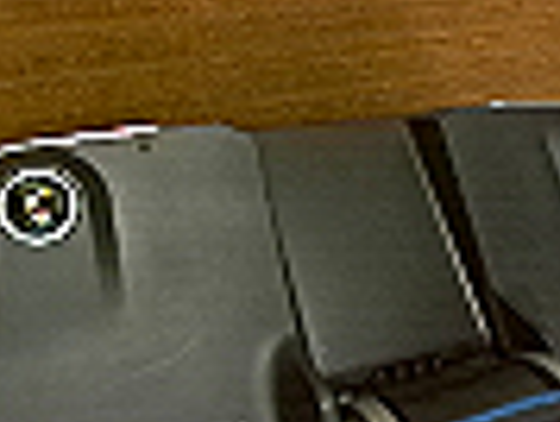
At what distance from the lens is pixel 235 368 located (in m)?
0.43

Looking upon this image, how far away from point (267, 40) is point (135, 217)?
46.2 cm

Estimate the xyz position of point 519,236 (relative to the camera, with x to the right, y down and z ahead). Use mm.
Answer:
(231, 24, 534)

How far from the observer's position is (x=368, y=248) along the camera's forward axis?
1.724 feet

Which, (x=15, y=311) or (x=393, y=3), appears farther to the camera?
(x=393, y=3)

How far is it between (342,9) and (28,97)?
1.505 feet

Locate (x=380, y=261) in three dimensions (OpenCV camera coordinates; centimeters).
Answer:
(9.4, 4.7, 52.4)

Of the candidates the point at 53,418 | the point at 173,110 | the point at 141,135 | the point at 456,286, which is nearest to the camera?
the point at 53,418

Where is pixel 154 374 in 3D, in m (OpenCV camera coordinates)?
(-0.090, 0.119, 0.423)

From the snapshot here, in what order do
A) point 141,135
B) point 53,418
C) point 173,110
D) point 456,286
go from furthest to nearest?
1. point 173,110
2. point 456,286
3. point 141,135
4. point 53,418

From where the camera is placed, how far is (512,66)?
91.8 centimetres

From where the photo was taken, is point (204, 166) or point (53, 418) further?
point (204, 166)

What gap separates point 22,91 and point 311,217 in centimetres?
45.2

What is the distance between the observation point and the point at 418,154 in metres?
0.58

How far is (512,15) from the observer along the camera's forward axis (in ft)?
3.01

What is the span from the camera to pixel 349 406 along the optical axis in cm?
40.0

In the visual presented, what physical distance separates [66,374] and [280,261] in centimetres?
17.5

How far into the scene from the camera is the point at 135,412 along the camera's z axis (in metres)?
0.41

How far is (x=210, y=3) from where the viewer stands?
0.82 m

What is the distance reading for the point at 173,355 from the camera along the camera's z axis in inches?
16.87

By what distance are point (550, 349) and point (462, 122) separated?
231 mm

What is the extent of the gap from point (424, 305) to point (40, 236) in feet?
1.07
